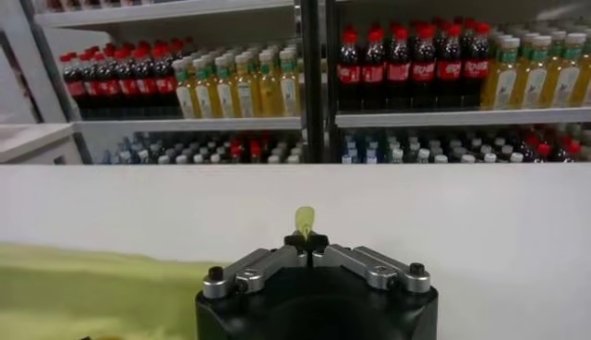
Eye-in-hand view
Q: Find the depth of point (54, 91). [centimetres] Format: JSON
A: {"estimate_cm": 176.1}
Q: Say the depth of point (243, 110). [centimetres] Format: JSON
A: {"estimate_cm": 102.2}
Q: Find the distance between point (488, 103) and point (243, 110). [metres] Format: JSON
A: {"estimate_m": 0.753}
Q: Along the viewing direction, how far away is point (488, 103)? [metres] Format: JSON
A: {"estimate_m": 0.896}
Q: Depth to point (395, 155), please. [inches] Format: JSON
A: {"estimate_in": 39.0}
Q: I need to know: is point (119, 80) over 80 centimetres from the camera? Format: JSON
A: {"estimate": true}
